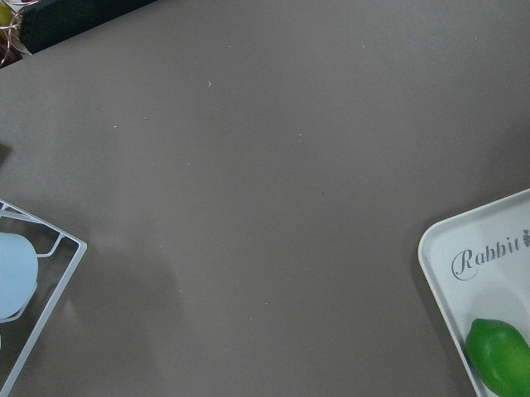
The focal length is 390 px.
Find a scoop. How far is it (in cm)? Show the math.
Position in the image: (19, 264)
Opposite edges: (19, 235), (19, 310)
Apparent span = 310 - 235 = 75 px
Actual span ≈ 6.5 cm
Distance = focal length × actual span / apparent span = 390 × 6.5 / 75 = 33.8 cm
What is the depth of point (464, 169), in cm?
40.5
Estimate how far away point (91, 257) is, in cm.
42.0
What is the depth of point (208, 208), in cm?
42.0
